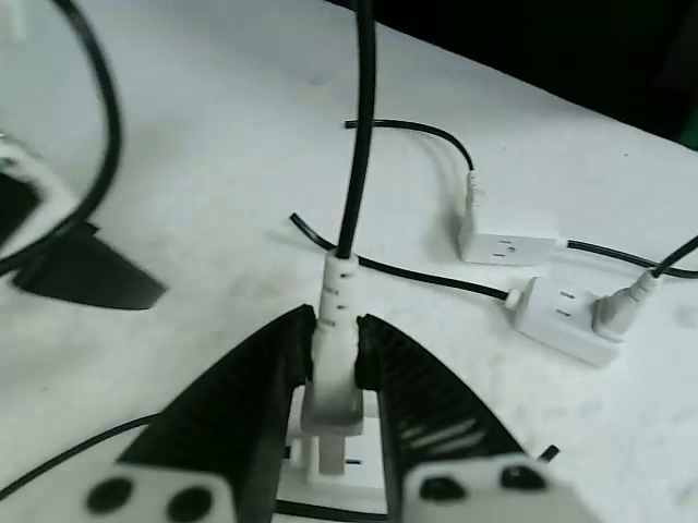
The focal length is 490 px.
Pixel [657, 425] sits 22.7 centimetres from the camera.
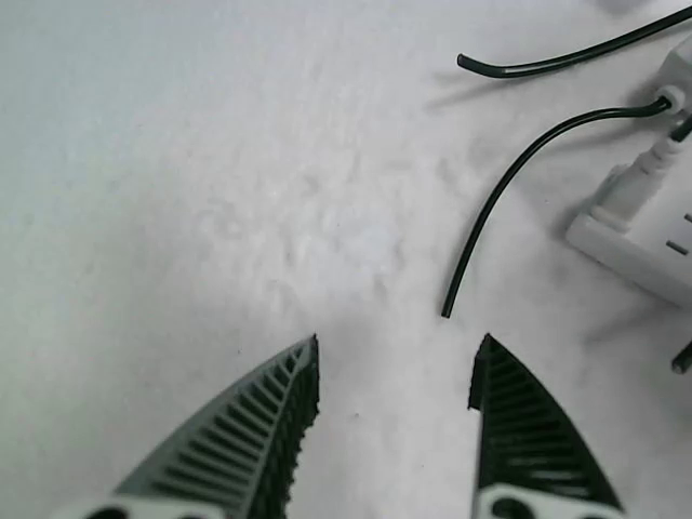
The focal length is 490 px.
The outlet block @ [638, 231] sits 15.4 centimetres from the camera.
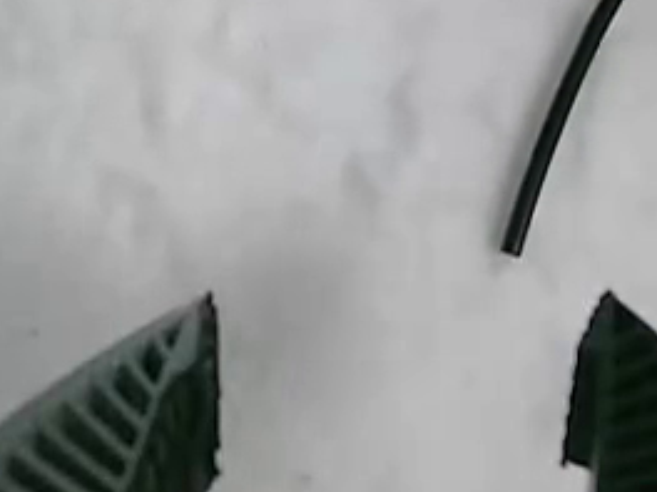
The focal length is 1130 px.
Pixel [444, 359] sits 16.7 centimetres from the camera.
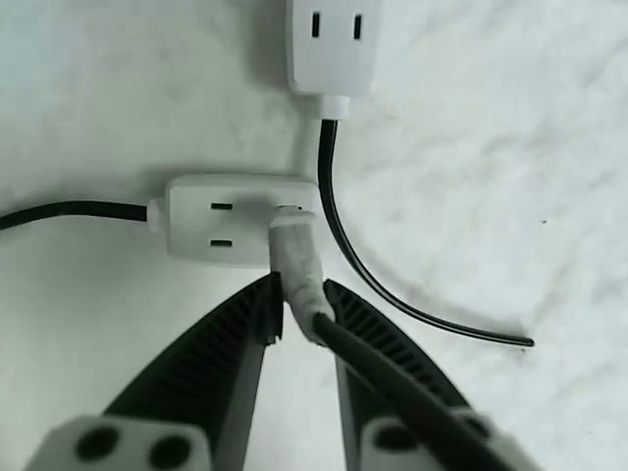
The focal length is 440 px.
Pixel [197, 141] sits 15.0 centimetres from the camera.
